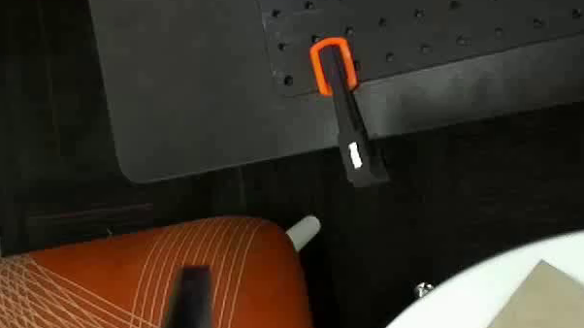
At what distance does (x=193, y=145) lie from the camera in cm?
57.9

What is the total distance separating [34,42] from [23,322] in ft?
2.361

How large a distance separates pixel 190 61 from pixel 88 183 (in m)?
0.974

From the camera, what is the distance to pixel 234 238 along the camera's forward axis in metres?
0.967

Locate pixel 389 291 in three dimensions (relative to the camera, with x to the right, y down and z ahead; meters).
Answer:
(0.184, 0.242, 1.343)

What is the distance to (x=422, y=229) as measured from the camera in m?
1.330

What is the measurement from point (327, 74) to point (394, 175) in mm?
836

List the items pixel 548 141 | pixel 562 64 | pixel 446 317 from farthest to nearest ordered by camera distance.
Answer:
pixel 548 141, pixel 446 317, pixel 562 64

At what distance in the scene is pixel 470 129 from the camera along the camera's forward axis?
131.7 centimetres

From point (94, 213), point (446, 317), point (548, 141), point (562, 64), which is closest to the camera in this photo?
point (562, 64)

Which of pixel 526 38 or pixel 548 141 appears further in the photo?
pixel 548 141

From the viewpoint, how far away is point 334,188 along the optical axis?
1364 mm

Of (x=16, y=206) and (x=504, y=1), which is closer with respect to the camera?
(x=504, y=1)

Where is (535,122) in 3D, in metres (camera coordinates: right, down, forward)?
(0.432, -0.072, 1.295)

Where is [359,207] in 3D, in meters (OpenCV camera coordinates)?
(0.127, 0.083, 1.353)

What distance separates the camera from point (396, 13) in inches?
20.81

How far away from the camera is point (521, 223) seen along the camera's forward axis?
129.8 centimetres

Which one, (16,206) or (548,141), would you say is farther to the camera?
(16,206)

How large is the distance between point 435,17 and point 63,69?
1122 millimetres

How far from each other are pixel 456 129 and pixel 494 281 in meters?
0.749

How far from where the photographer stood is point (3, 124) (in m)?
1.519

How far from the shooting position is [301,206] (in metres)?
1.378

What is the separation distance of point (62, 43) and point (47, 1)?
91mm
